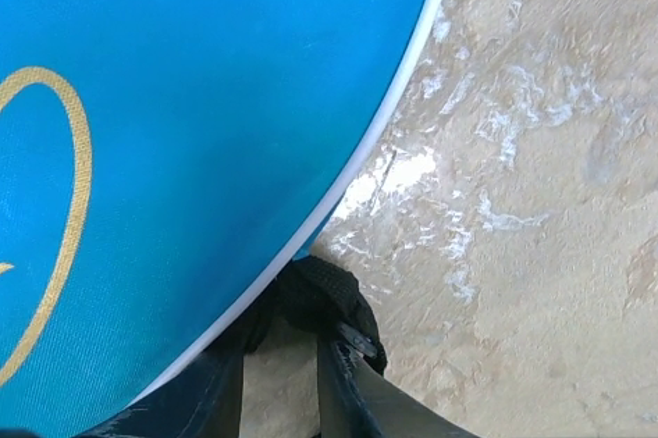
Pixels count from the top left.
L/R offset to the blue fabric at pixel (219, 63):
Left by 1cm.
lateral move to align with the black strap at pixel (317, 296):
Right by 1cm.
